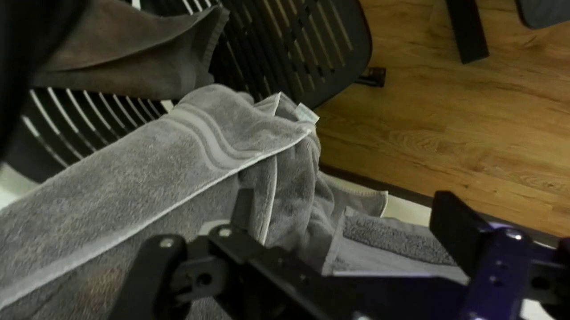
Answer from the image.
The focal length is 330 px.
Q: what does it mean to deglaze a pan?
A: Adding liquid to loosen the browned bits
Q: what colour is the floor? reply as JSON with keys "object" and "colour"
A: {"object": "floor", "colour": "brown"}
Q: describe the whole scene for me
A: Grey towels with pale edging are bunched up in the lower left and middle of the view, with a browner cloth at the upper left. Behind them is a black slatted object, and a wood-look floor fills the upper right. Dark gripper parts show along the bottom edge.
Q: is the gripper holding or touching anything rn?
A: Can't tell for sure; it's right over the grey towels
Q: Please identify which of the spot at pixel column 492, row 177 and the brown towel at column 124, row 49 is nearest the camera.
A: brown towel at column 124, row 49
